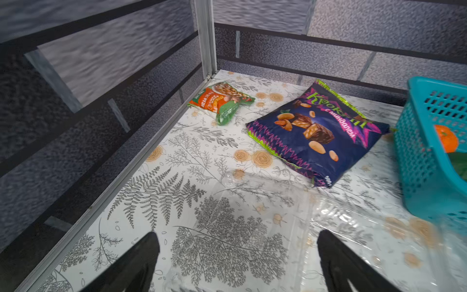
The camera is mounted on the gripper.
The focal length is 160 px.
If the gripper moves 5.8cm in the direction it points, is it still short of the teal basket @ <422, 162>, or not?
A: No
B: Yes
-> B: Yes
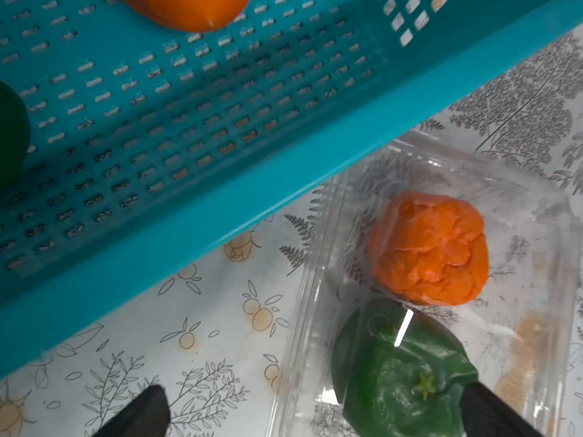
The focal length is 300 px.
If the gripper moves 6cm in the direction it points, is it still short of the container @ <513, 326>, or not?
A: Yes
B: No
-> A: Yes
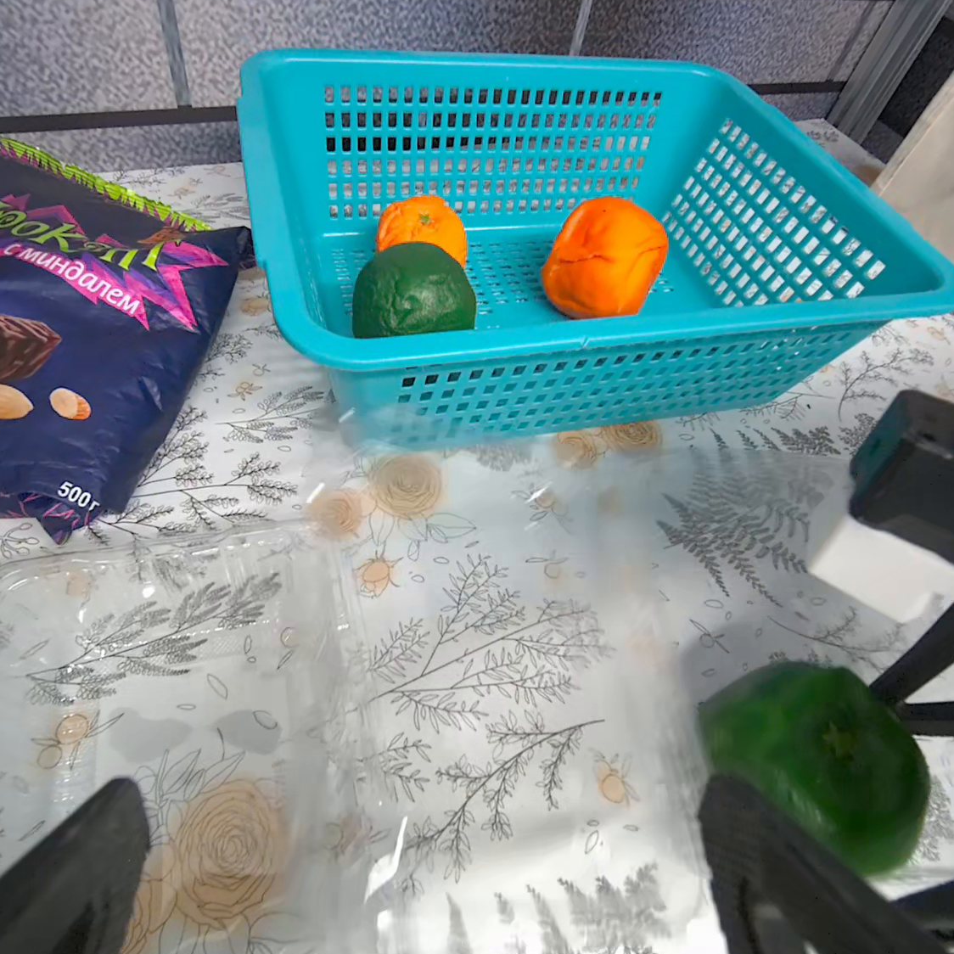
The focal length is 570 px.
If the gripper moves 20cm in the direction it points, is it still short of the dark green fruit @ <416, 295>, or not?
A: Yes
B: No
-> A: Yes
